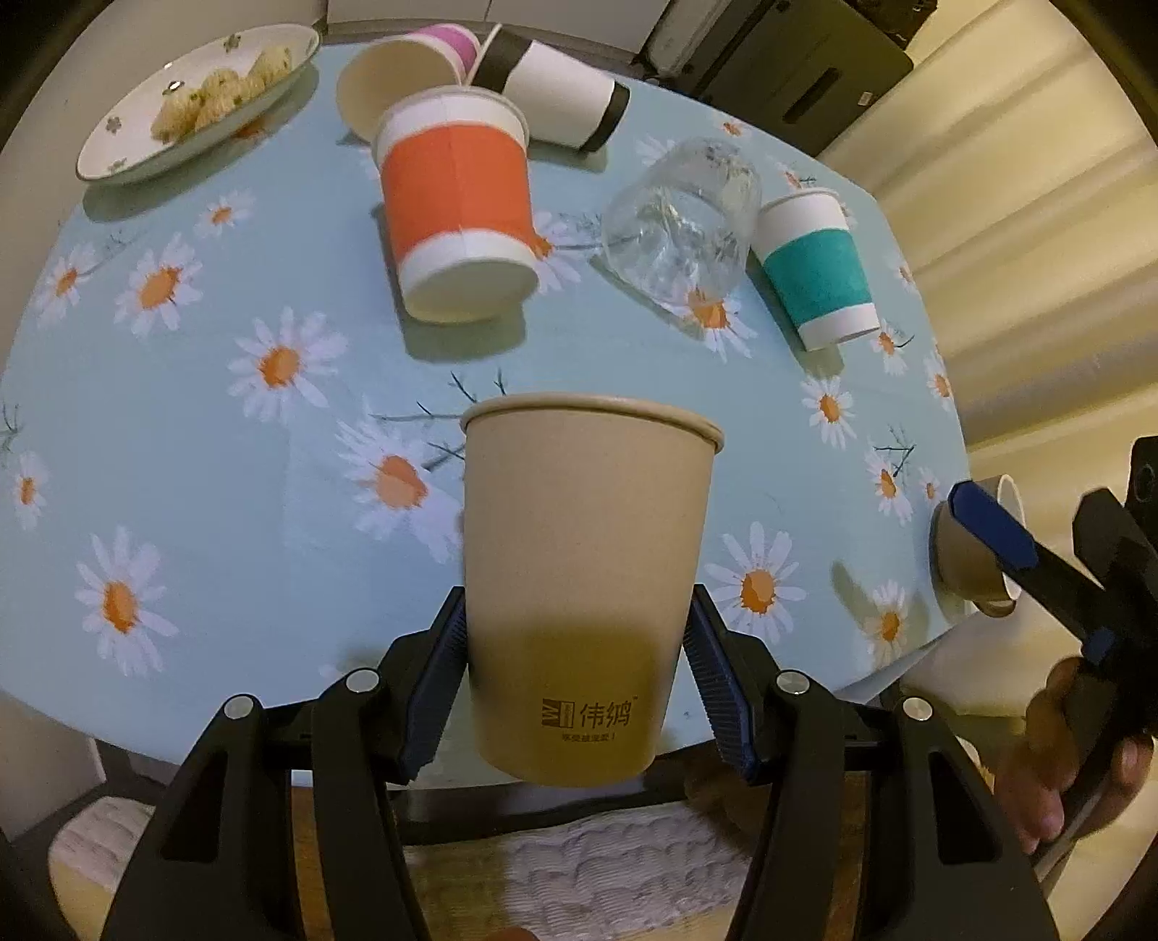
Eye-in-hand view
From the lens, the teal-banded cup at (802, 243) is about 8.3 in away.
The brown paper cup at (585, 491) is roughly 2.0 in across.
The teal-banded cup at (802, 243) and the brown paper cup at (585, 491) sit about 9.0 in from each other.
